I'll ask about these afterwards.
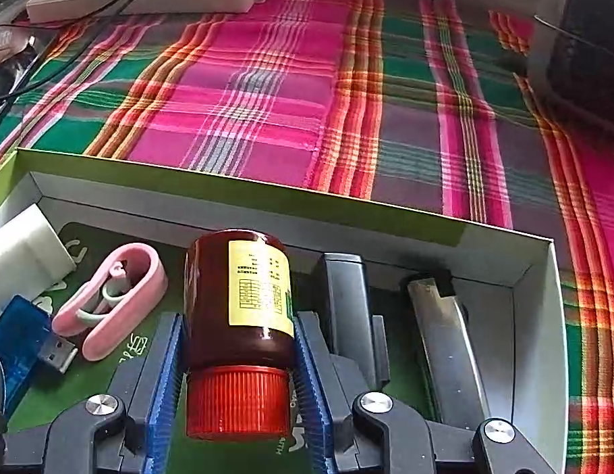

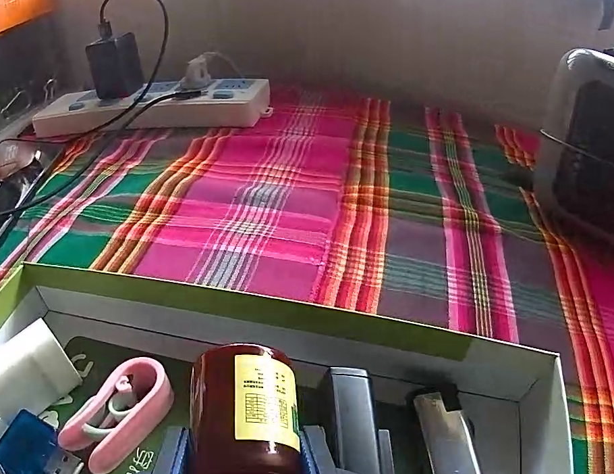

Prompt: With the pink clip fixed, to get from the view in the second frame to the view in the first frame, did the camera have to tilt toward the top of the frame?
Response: no

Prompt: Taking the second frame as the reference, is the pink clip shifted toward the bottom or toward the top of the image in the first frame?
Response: toward the top

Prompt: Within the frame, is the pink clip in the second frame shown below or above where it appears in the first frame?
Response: below

